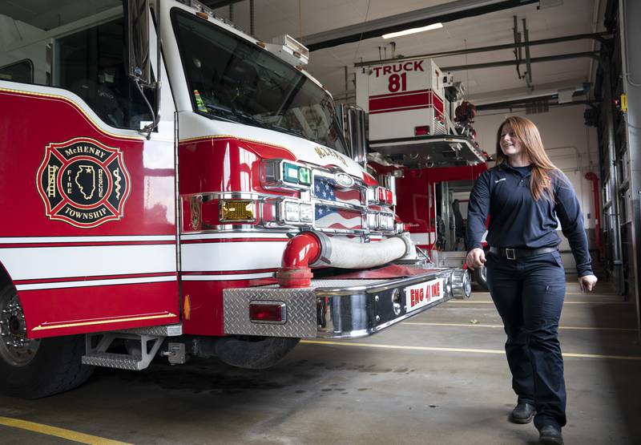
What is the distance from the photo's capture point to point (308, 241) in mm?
3014

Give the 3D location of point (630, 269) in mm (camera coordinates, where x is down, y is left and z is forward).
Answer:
(713, -4754, 8484)

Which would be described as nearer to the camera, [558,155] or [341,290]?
[341,290]

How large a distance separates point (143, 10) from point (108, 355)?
6.55 feet

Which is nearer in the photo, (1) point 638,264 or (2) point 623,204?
(1) point 638,264

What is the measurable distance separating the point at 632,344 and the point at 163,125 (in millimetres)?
4820

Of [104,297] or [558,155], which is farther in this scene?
[558,155]

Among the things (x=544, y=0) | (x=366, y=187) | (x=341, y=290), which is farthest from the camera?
(x=544, y=0)

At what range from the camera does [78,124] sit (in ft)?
9.82

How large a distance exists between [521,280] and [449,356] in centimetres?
213

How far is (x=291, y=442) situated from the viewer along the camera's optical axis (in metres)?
2.95

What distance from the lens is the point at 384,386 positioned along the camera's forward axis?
4.06 meters

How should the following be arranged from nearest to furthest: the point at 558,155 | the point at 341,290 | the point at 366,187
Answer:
the point at 341,290, the point at 366,187, the point at 558,155

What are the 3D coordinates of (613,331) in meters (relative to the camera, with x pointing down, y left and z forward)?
(1.20, -3.23, 6.10)

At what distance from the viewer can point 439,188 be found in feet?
36.1

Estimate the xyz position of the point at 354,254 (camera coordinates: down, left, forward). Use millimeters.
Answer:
(201, -214, 3471)

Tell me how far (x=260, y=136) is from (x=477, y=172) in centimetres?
794

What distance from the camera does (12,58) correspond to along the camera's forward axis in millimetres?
3121

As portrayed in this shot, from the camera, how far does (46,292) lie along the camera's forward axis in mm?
2830

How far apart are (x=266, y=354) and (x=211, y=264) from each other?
0.63m

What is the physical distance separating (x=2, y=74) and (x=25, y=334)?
1.59 m

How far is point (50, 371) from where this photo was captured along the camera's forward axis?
3645mm

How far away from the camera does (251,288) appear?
9.84ft
